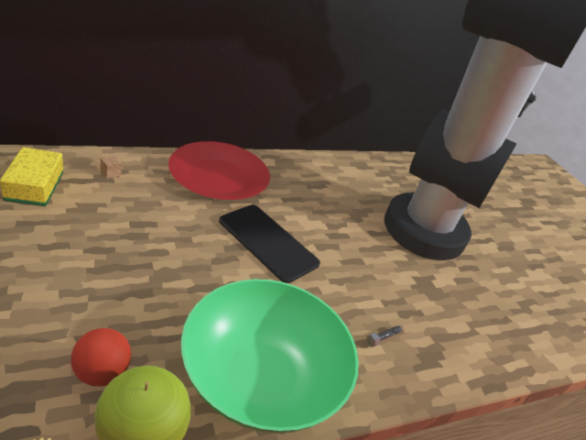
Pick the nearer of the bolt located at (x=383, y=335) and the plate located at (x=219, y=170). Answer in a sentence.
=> It looks like the bolt is nearer.
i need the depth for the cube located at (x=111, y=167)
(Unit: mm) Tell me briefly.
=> 759 mm from the camera.
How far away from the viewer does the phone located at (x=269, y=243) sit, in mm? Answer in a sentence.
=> It's roughly 726 mm from the lens.
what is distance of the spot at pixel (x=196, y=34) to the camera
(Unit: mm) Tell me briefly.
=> Close to 1105 mm.
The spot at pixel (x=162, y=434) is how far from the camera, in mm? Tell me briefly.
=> Roughly 423 mm.
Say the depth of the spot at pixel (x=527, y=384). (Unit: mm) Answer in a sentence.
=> That's 642 mm.
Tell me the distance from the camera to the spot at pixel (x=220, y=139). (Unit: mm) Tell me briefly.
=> Approximately 1304 mm.
